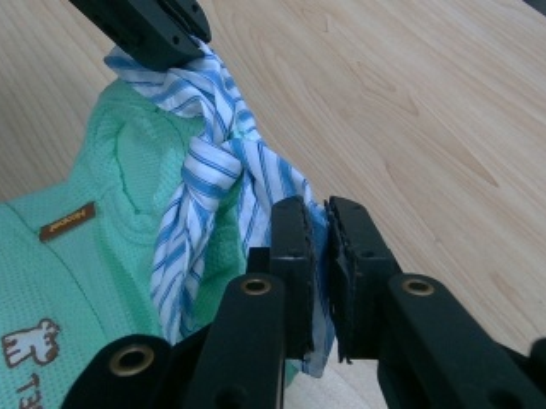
(1) Where in the image can you see a small brown label?
Solution: (67, 222)
(2) how far is the surface at (359, 51) from the surface at (461, 230) in real life
Measure in cm. A rough figure will do.
Solution: 15 centimetres.
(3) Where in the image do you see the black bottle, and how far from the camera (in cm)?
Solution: Black bottle not visible.
(4) Straight-line distance, the surface at (41, 38) to the surface at (0, 184), in cm? A rough figure will do.
Solution: 12 centimetres.
